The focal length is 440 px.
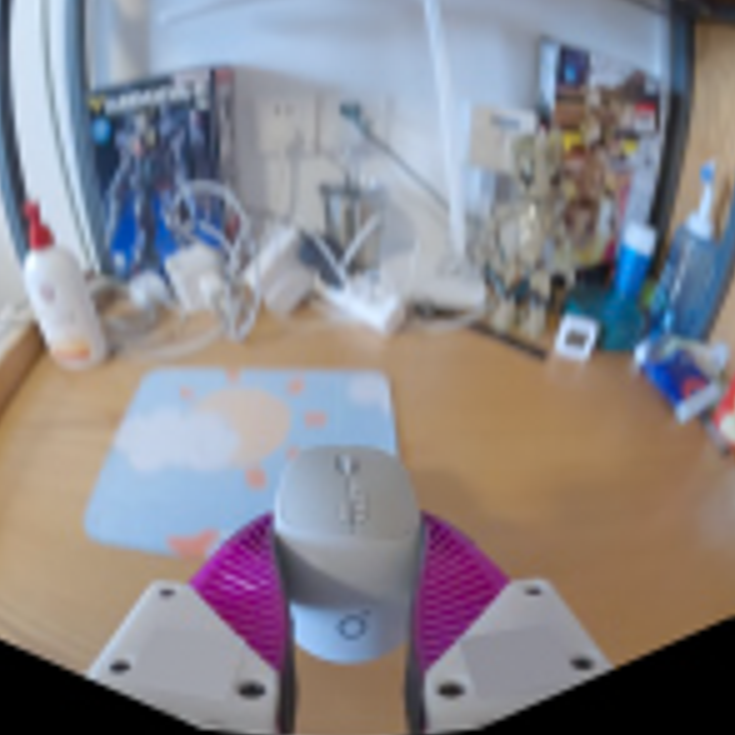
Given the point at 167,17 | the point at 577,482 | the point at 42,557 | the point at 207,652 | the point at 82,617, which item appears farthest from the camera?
the point at 167,17

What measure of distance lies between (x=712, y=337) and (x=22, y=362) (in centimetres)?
93.7

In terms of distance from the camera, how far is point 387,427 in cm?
39.5

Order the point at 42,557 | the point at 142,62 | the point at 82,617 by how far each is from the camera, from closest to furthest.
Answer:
1. the point at 82,617
2. the point at 42,557
3. the point at 142,62

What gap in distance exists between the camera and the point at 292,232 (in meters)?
0.483

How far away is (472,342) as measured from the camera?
1.654ft

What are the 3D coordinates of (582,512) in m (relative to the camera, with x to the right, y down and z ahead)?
(0.182, 0.123, 0.323)

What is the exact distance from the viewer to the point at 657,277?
1.927 ft

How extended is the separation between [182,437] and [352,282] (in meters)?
0.258

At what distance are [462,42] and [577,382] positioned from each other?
453 mm

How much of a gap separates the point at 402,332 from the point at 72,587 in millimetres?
432

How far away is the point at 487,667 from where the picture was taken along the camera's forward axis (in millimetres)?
70

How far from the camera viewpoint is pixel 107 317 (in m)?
0.515

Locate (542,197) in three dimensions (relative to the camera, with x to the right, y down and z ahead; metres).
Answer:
(0.215, -0.203, 0.473)

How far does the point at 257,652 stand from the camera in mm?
75

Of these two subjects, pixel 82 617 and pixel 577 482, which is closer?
pixel 82 617

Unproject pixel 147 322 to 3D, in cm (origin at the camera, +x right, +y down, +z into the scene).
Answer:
(-28.0, -5.6, 50.8)

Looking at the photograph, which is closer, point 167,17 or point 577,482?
point 577,482

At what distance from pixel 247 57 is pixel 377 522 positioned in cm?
58.2

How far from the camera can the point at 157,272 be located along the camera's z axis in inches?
22.26

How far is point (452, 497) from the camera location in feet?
1.110

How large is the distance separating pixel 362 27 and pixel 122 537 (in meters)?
0.620

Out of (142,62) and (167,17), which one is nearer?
(167,17)
